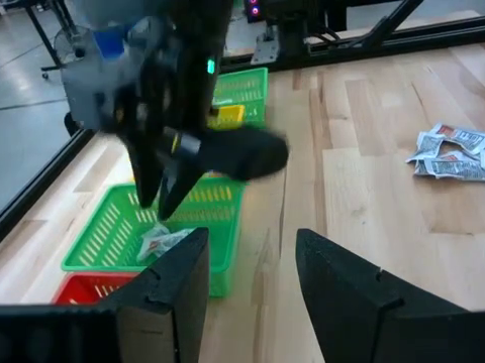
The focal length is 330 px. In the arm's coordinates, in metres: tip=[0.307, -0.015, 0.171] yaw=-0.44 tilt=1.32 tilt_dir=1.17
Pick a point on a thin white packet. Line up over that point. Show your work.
Thin white packet: at (474, 140)
Going straight down, the gripper lands: below the image
Error right in the image ≈ 0.252 m
Error up in the image ≈ 0.250 m
Image right, in the arm's axes = (cos(yaw), sin(yaw)) = (cos(-0.44), sin(-0.44)) = (0.905, -0.426)
Image up, in the arm's axes = (-sin(yaw), cos(yaw)) = (0.426, 0.905)
Move = error right * image right + error up * image up = 0.252 * (0.905, -0.426) + 0.250 * (0.426, 0.905) = (0.335, 0.119) m
New position = tip + move = (0.307, -0.015) + (0.335, 0.119) = (0.642, 0.104) m
Distance to move = sqrt(0.335^2 + 0.119^2) = 0.356 m
Lined up before the move (within 0.02 m)? 0.356 >= 0.02, so no
